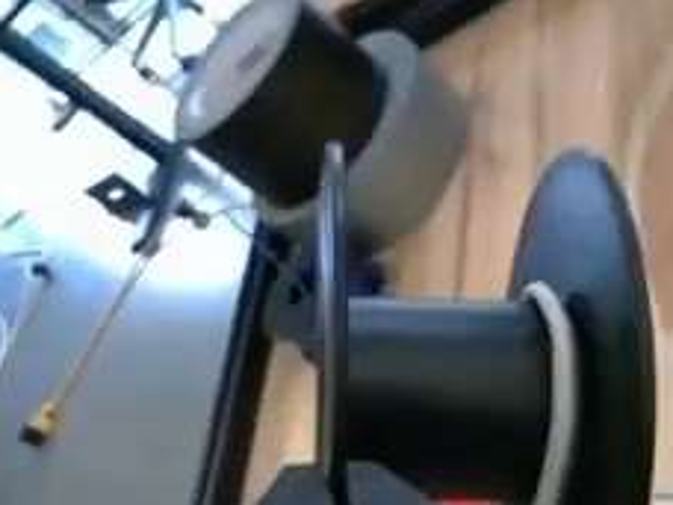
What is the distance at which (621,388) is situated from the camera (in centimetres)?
13.5

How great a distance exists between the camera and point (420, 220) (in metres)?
0.564

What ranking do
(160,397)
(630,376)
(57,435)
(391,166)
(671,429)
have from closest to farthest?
1. (630,376)
2. (671,429)
3. (391,166)
4. (160,397)
5. (57,435)

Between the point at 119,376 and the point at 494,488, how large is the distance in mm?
2635

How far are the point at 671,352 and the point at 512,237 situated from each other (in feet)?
0.409

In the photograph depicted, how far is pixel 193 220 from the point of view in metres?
2.900

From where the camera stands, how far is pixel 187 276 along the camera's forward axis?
2.725 metres

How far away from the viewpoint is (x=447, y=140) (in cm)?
56.4

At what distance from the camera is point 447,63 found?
2.105ft

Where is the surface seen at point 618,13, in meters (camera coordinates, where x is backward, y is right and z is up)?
(-0.542, 0.149, 0.126)

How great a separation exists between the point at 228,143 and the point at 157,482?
1.824 metres

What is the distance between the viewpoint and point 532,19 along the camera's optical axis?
23.49 inches

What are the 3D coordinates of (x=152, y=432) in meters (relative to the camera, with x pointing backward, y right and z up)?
(-2.362, -0.471, -0.458)

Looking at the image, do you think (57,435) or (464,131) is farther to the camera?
(57,435)

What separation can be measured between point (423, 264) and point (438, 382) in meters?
0.403

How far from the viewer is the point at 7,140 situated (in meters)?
4.592

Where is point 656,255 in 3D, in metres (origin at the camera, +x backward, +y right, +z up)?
(-0.429, 0.137, -0.002)

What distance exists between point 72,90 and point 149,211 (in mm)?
455

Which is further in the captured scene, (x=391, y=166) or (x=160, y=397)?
(x=160, y=397)

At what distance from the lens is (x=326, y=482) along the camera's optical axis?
0.096 meters

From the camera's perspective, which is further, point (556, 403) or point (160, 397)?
point (160, 397)

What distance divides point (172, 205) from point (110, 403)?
0.725m

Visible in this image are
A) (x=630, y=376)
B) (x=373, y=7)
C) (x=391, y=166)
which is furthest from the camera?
(x=373, y=7)
